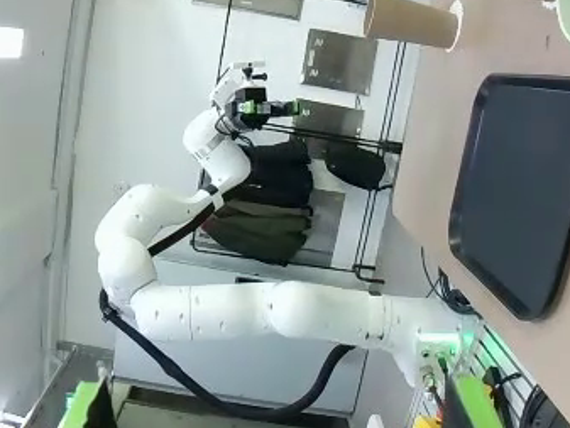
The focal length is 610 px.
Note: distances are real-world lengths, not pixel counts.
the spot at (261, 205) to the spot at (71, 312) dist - 1.932 meters
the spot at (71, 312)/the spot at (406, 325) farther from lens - the spot at (71, 312)
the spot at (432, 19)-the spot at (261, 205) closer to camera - the spot at (432, 19)
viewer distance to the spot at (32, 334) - 4.229 meters
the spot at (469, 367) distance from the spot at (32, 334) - 3.899 meters
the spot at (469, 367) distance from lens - 1.086 meters
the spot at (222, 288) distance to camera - 1.133 meters
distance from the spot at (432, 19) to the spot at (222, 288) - 0.622 meters
